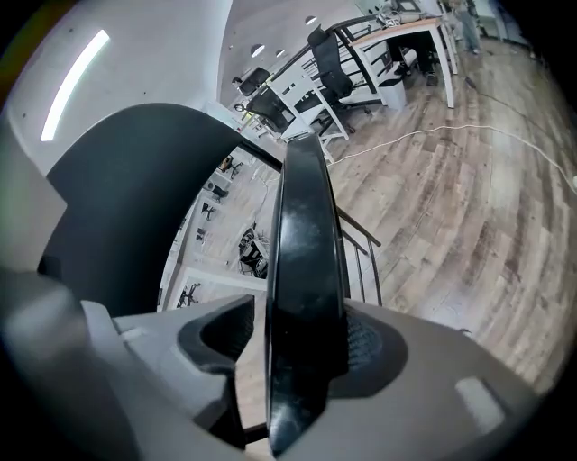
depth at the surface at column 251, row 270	131.9 centimetres
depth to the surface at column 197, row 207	101.1 centimetres
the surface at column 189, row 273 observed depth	51.0 centimetres
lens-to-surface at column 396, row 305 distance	50.7 centimetres
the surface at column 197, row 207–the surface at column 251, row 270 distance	78.1 centimetres
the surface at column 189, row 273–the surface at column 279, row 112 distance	180.9 centimetres
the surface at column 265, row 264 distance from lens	117.6 centimetres
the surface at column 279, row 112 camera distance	131.6 centimetres
